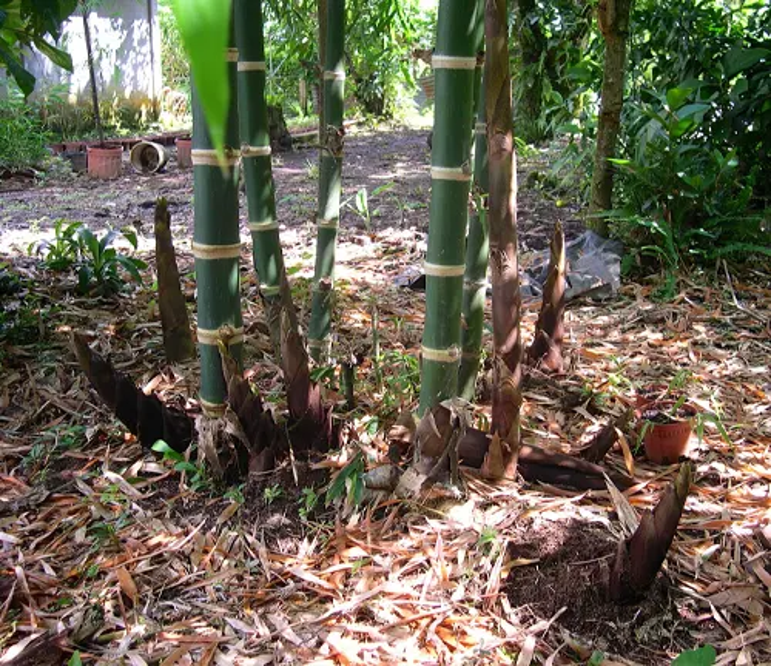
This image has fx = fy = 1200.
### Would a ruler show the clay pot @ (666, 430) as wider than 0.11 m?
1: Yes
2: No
1

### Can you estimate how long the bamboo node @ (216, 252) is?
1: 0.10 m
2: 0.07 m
1

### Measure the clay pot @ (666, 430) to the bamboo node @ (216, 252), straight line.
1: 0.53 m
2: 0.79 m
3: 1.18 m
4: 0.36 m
3

